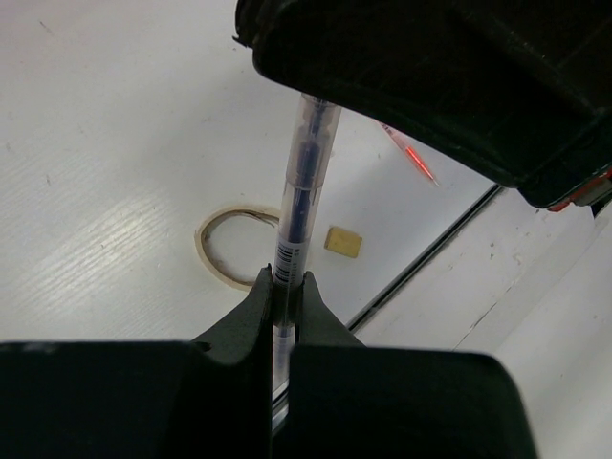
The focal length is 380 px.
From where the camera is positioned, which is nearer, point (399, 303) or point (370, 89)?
point (370, 89)

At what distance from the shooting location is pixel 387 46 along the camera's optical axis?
0.07m

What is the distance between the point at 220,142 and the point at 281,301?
27.8 cm

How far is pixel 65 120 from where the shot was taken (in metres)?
0.32

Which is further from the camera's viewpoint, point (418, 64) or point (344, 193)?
point (344, 193)

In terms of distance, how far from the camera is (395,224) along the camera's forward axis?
15.56 inches

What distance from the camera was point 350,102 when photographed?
75 millimetres

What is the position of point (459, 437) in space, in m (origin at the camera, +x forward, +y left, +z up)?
(0.028, -0.012, -0.016)

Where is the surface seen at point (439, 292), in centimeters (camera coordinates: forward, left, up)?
(39.9, -14.4, -6.4)

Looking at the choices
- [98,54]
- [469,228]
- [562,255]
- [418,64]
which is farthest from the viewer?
[562,255]

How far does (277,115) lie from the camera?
370 mm

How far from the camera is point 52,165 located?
31.7 cm

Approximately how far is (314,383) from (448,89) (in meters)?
0.07

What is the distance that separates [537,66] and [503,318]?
1.381 ft

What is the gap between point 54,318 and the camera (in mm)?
310

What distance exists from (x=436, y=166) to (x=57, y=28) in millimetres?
388

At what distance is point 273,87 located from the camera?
371 millimetres
